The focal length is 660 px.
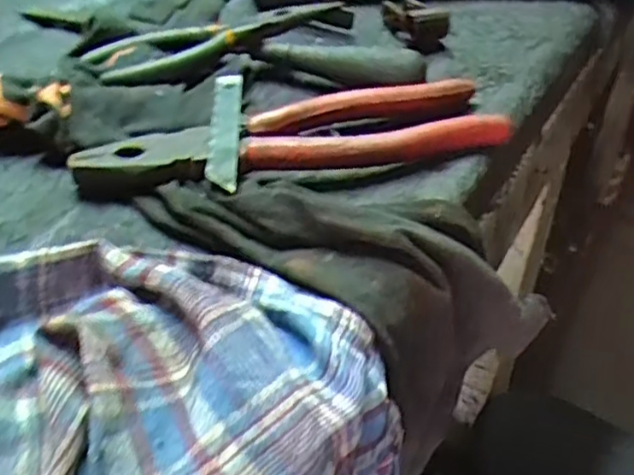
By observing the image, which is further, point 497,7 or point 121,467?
point 497,7

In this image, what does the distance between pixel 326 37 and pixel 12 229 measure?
0.753 ft

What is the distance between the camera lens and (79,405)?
192mm

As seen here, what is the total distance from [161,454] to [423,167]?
0.584 ft

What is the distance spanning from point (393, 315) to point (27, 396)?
0.126 m

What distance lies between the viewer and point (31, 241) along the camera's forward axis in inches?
10.50

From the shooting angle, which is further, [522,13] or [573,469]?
[573,469]

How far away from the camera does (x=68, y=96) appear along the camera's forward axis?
0.305 m

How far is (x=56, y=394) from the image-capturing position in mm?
192

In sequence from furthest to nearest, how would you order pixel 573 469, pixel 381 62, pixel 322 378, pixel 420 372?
pixel 573 469
pixel 381 62
pixel 420 372
pixel 322 378

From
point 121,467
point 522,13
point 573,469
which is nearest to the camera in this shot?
point 121,467

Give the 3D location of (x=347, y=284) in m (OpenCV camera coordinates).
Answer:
(0.011, 0.017, 0.243)

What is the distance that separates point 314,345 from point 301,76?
0.198 meters

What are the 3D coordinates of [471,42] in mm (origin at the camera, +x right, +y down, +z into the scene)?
(97, -123, 418)

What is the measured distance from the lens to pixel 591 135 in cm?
151.6

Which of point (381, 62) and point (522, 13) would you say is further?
point (522, 13)

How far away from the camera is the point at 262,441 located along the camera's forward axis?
19.1cm

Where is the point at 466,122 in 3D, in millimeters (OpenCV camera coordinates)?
(69, -53, 306)

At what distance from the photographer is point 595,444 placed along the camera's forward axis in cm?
60.9

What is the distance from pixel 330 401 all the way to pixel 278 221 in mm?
76

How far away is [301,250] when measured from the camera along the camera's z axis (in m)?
0.255

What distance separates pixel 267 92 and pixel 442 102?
9.7 cm

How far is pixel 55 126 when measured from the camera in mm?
294
